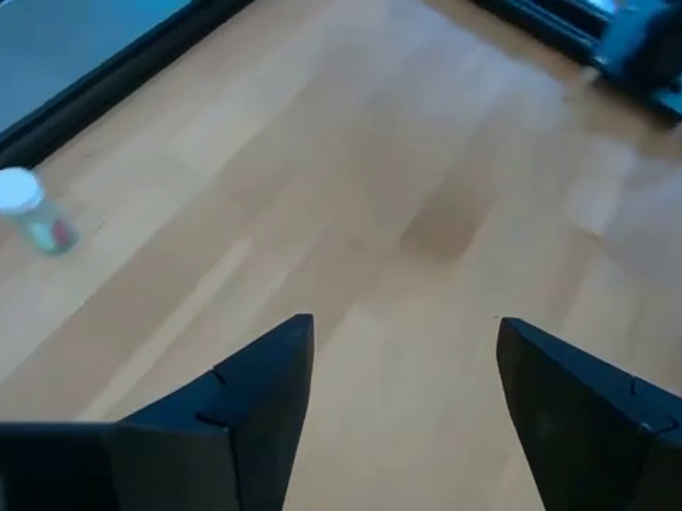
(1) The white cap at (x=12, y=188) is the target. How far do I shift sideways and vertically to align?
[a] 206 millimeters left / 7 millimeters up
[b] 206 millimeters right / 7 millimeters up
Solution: a
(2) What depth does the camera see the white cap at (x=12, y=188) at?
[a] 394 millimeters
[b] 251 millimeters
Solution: b
